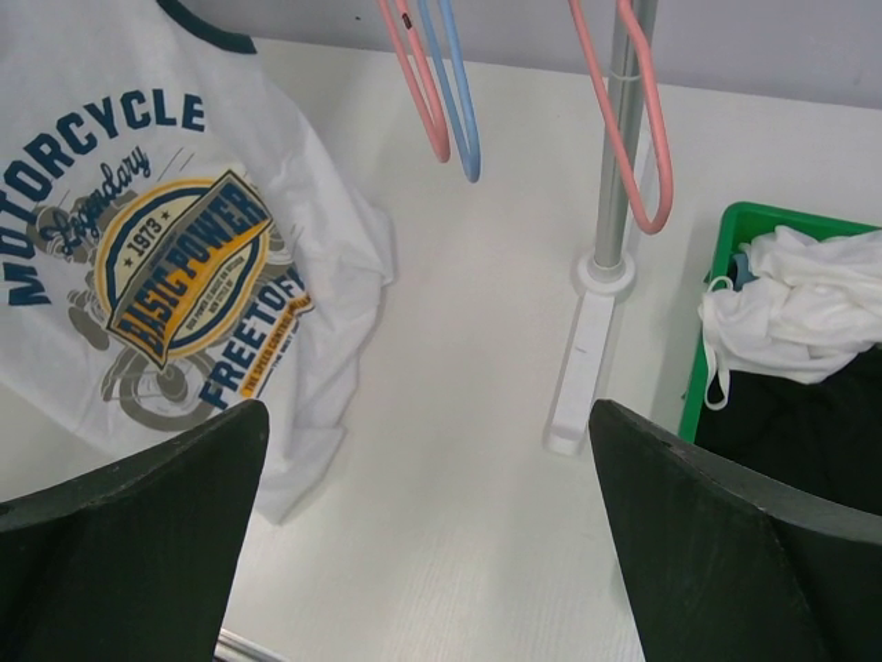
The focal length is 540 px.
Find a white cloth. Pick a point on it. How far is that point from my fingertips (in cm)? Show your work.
Where the fingertips would meet: at (427, 409), depth ≈ 14.9 cm
White cloth: at (797, 323), depth ≈ 43.3 cm
Ahead = object depth − fingertip depth = 43.3 − 14.9 = 28.4 cm
Right of the fingertips ≈ 29.2 cm
Down from the fingertips ≈ -3.0 cm
Straight-line distance = √(ahead² + right² + down²) = √(28.4² + 29.2² + (-3.0)²) = 40.8 cm
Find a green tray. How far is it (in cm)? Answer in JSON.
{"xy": [746, 219], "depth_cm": 49.7}
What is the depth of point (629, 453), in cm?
12.0
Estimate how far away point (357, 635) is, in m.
0.449
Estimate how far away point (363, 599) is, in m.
0.460
